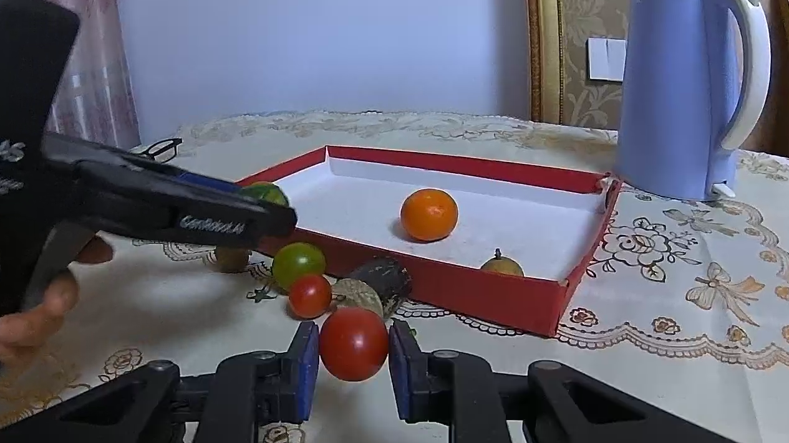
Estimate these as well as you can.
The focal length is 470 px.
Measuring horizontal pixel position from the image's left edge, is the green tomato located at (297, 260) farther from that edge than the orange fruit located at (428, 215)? no
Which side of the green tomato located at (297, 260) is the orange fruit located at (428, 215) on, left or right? right
